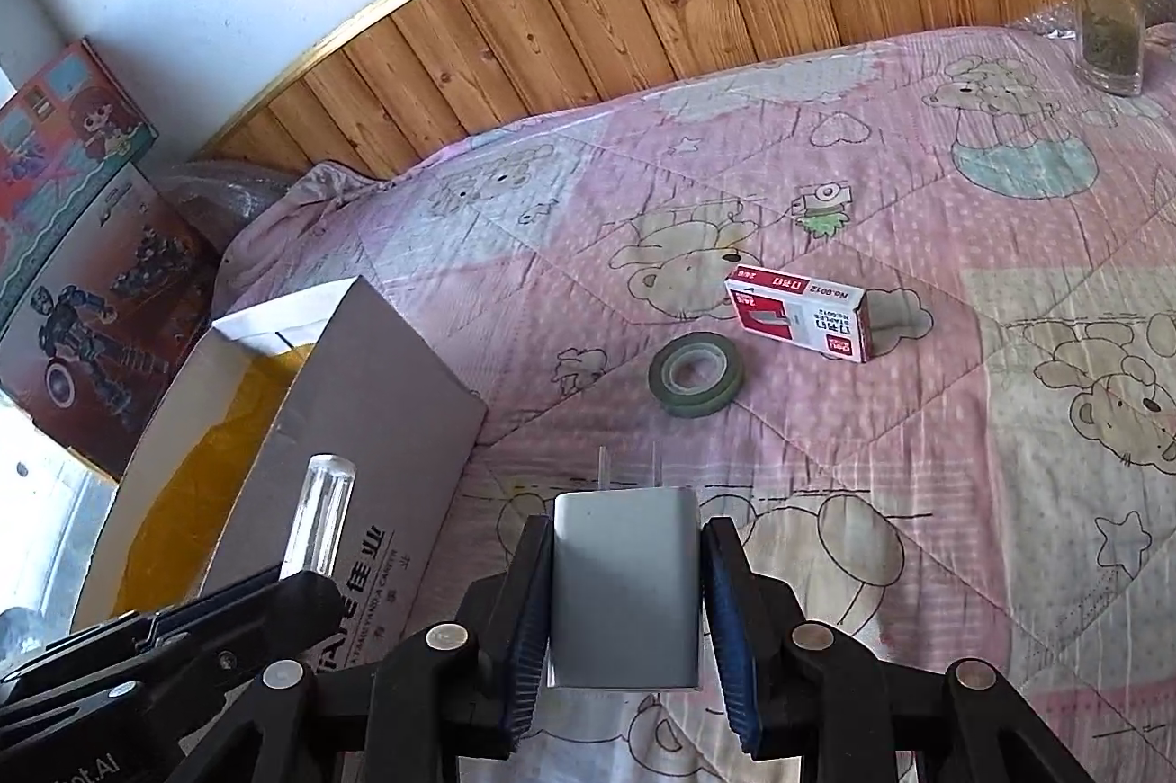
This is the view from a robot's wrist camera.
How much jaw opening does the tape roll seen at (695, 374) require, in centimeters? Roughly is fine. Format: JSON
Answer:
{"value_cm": 5}
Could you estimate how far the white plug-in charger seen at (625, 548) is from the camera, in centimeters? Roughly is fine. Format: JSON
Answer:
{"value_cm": 11}
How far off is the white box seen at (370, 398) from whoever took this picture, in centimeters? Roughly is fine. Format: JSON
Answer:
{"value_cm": 25}
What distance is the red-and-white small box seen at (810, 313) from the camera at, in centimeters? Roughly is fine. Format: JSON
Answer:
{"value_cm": 24}
